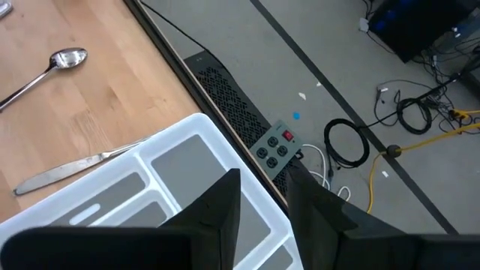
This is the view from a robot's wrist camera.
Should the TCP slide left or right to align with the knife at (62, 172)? left
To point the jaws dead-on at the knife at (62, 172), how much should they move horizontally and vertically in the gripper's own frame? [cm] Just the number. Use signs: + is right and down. (-27.6, 12.0)
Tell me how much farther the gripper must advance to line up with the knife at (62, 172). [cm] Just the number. 22.2
